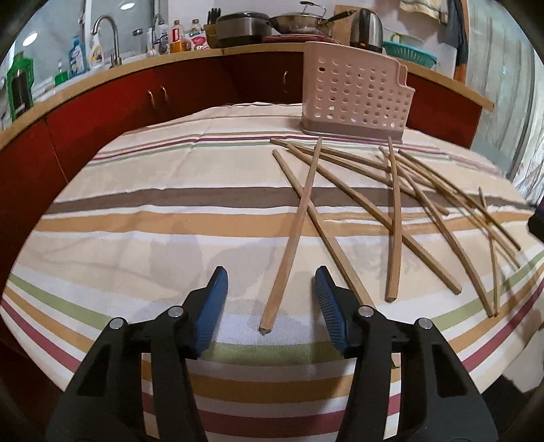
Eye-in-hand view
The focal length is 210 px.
Measured from the camera, the closer of the pale pink perforated utensil holder near (354, 99) and the striped tablecloth near (143, 218) is the striped tablecloth.
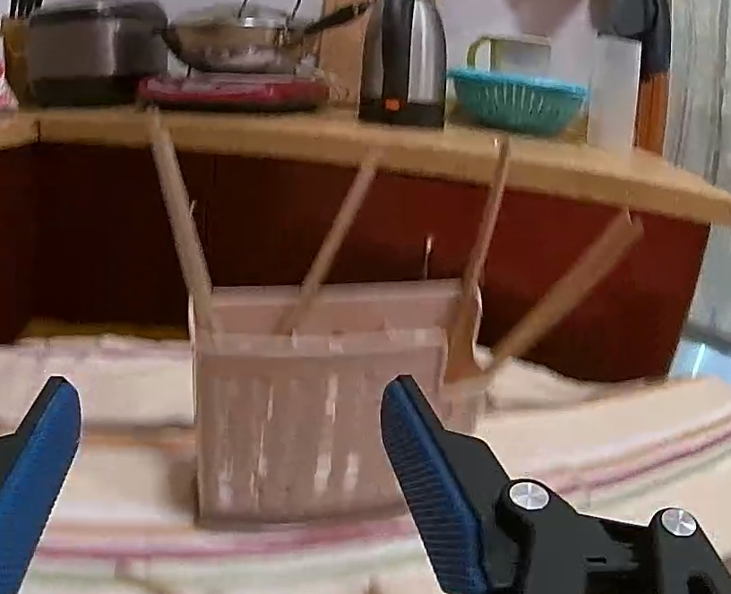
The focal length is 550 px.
Measured from the camera, the closer of point (338, 118) and the pink utensil holder near (322, 432) is the pink utensil holder near (322, 432).
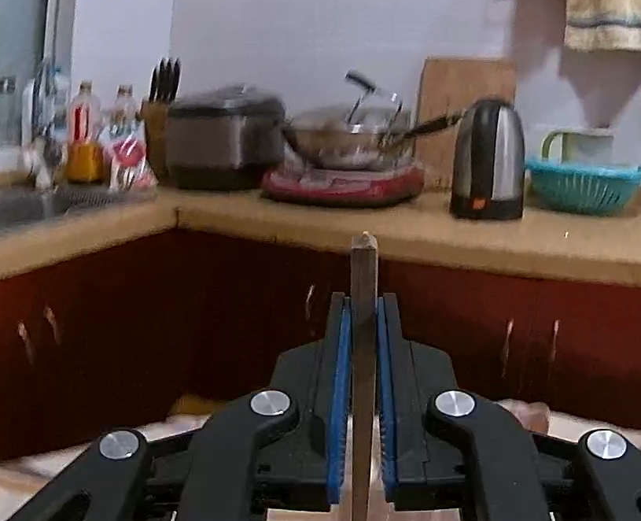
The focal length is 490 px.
Measured from the camera, the closer of point (363, 21) and point (418, 243) is point (418, 243).
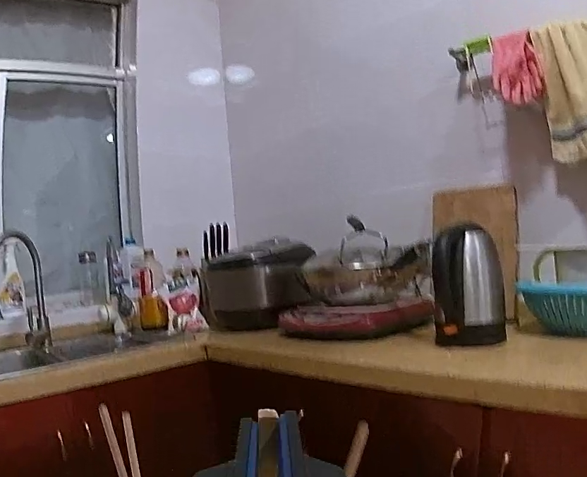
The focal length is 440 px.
Measured from the camera, the closer of the steel kettle near (467, 285) and point (59, 280) is the steel kettle near (467, 285).
